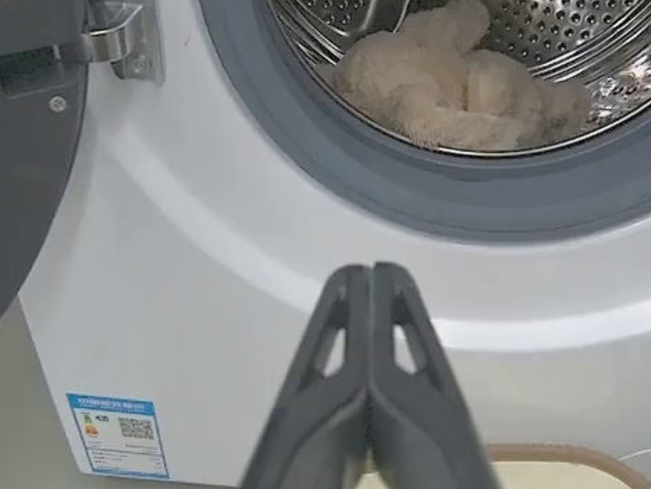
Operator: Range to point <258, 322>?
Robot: Approx. 46.8 cm
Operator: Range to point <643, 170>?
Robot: Approx. 39.2 cm
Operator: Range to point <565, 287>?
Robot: Approx. 44.2 cm
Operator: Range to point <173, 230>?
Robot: Approx. 42.7 cm
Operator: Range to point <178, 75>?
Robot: Approx. 38.5 cm
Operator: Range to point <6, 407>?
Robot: Approx. 69.7 cm
